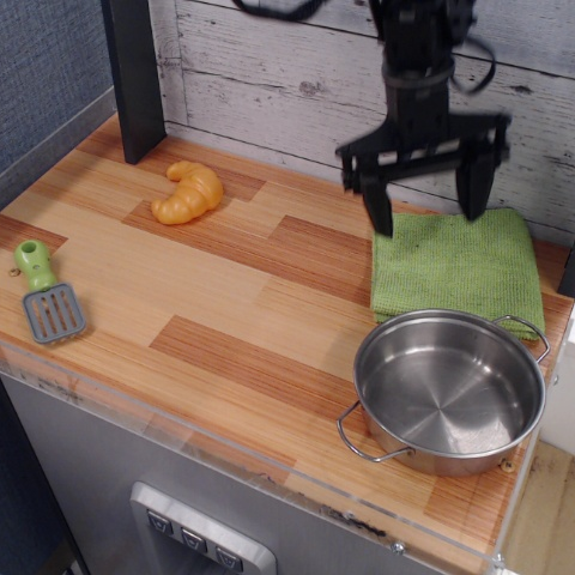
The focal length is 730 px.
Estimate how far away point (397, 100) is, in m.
0.410
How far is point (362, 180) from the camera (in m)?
0.439
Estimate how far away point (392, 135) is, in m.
0.439
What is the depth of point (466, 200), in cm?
46.7
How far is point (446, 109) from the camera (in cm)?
41.3
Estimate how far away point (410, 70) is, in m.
0.397
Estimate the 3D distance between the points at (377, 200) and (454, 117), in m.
0.067
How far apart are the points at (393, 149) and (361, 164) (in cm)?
2.3
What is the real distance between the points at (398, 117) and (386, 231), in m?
0.078
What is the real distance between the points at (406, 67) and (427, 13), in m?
0.033
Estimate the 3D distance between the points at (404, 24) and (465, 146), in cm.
9.8
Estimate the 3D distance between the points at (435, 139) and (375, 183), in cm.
4.3
